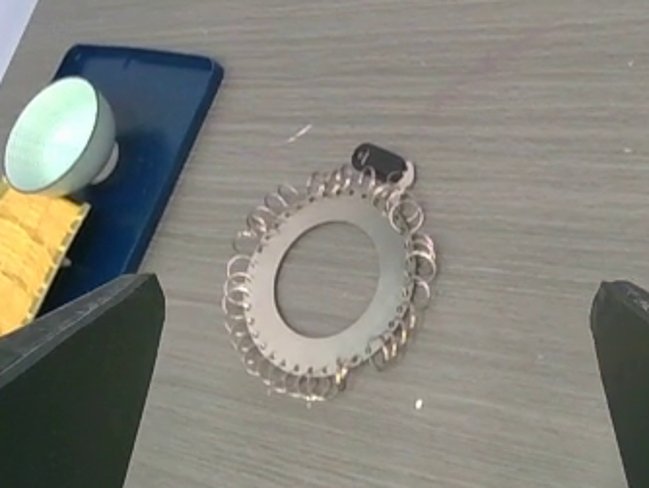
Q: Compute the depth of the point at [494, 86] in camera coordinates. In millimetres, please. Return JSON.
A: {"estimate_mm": 525}
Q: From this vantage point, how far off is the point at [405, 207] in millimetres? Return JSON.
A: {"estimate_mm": 530}
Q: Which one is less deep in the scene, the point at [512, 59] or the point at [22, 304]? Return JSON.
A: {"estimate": "point at [512, 59]"}
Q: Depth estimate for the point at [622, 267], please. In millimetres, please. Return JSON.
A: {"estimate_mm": 438}
